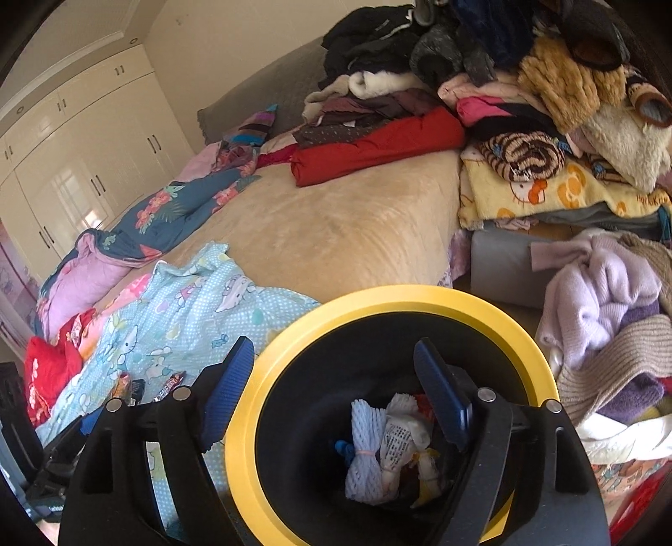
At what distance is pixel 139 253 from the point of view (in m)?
0.823

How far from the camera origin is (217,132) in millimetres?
1770

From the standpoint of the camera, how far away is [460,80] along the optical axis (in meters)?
0.451

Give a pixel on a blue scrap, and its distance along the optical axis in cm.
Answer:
[342, 447], 31.7 cm

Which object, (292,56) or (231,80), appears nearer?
(292,56)

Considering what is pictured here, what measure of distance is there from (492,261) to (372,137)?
0.462 metres

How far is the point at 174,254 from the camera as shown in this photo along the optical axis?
30.76 inches

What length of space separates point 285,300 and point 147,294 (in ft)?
1.519

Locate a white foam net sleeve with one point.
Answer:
(365,454)

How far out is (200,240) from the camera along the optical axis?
75.8 cm

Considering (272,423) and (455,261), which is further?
(455,261)

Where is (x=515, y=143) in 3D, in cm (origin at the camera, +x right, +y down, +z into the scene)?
(39.8, -29.1, 40.7)

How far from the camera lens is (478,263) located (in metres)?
0.610

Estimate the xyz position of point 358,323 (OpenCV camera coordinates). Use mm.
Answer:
(24, 49, 261)

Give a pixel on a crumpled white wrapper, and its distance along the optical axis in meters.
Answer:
[403, 436], 0.273 meters

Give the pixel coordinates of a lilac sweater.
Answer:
(600, 294)

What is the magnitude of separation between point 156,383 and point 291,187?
26.44 inches

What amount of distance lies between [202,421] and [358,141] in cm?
72.6

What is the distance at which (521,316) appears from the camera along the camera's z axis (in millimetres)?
568

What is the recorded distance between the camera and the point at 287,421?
24.0 centimetres

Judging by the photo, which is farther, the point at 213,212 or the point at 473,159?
the point at 213,212
